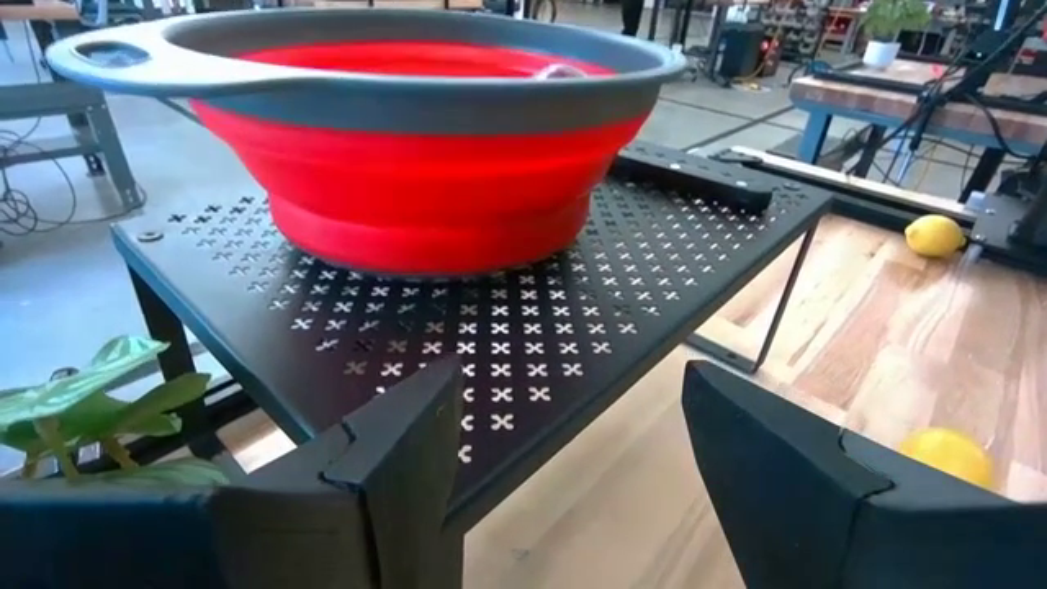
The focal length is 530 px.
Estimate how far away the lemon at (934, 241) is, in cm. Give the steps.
Actual span ≈ 4.4 cm
Edges: (934, 215), (934, 256)
Span in the image = 256 − 215 = 41 px
Depth = focal length × actual span ÷ span in the image = 530 × 4.4 ÷ 41 = 56.9 cm
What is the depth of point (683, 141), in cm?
311.0
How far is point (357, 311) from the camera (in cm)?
19.8
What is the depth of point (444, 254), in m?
0.196
